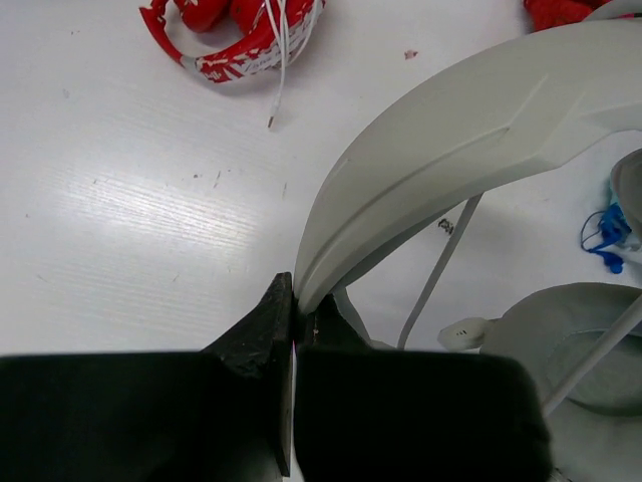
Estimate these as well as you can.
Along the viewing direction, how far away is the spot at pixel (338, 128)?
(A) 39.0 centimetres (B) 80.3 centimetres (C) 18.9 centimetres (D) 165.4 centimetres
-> A
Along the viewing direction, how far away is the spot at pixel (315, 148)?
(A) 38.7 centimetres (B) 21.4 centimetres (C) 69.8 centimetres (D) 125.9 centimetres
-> A
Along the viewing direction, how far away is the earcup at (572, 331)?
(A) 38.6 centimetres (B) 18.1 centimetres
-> B
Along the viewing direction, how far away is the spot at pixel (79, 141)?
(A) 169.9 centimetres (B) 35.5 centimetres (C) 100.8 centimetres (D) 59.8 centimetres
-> B
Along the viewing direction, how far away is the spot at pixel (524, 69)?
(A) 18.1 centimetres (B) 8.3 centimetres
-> B
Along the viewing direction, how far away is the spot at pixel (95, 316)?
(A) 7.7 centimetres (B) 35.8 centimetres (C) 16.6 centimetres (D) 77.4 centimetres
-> B
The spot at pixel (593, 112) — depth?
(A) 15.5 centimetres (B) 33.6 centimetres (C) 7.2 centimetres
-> C
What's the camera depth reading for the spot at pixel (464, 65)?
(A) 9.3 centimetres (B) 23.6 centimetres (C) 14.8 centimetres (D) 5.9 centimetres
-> A
